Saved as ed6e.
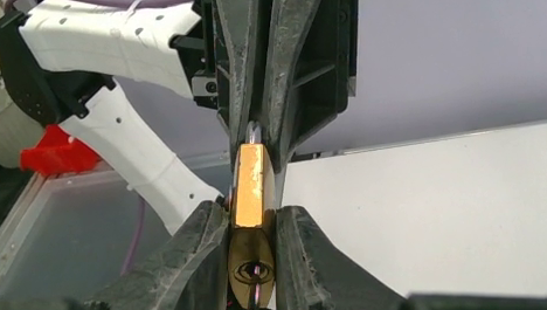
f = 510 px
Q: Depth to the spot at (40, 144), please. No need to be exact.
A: 1063 mm
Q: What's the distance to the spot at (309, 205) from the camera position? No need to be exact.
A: 766 mm
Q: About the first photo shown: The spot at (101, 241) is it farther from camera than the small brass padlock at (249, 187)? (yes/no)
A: yes
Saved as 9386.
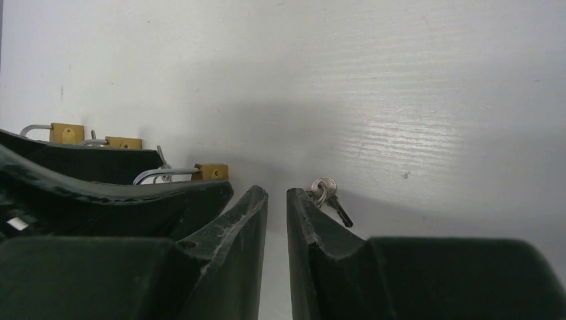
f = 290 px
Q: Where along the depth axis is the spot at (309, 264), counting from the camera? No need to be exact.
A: 70 mm
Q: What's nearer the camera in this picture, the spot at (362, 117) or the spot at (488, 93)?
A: the spot at (488, 93)
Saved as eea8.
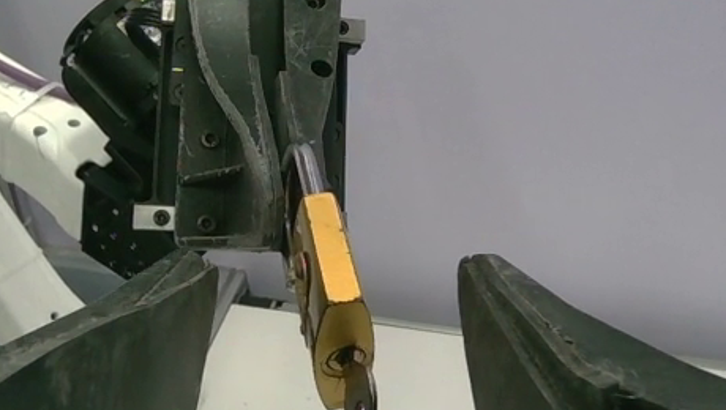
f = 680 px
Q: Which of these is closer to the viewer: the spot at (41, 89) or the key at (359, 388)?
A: the key at (359, 388)
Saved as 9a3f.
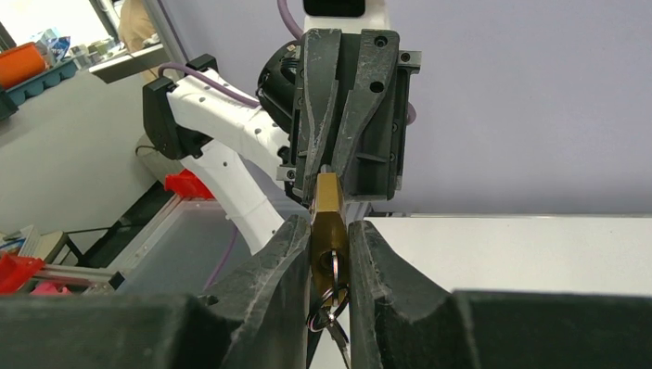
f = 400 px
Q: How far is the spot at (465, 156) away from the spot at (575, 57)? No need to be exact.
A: 238 mm
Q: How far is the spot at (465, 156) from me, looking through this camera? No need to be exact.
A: 732 mm
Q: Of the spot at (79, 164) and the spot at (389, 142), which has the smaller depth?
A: the spot at (389, 142)
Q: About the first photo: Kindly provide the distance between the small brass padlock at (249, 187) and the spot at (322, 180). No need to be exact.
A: 673 mm
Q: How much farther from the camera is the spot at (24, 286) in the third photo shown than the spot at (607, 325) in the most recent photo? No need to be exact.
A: 462 mm
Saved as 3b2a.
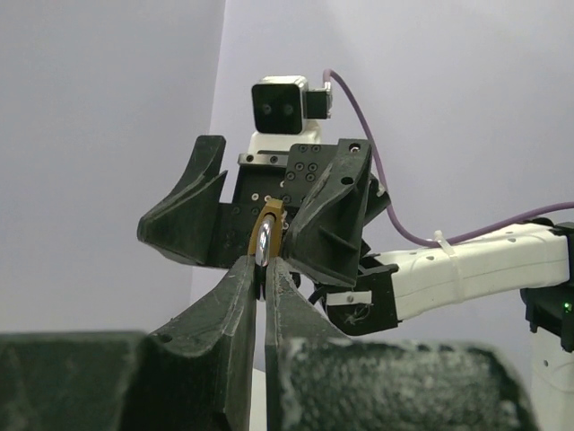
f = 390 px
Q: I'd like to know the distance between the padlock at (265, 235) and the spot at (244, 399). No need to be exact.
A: 82 mm
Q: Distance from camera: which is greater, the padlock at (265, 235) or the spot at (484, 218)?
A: the spot at (484, 218)
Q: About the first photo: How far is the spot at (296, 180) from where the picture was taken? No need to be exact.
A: 823 mm
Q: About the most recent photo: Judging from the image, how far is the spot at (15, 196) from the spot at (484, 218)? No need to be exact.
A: 833 mm
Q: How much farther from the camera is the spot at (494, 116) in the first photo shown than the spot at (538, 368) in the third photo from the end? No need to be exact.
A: 709 mm
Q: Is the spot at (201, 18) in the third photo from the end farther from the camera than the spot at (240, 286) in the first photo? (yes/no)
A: yes
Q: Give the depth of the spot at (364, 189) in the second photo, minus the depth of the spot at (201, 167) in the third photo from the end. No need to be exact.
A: -59 mm
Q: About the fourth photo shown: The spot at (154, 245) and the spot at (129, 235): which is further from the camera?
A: the spot at (129, 235)
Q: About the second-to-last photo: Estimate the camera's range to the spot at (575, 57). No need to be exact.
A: 569 mm
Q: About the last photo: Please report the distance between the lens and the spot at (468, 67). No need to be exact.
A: 781 mm
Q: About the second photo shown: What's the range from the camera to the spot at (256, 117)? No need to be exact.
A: 206 mm
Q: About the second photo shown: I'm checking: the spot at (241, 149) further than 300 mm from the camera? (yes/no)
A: no
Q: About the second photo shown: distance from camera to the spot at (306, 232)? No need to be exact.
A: 87 mm
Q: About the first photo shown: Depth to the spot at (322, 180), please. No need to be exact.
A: 805 mm
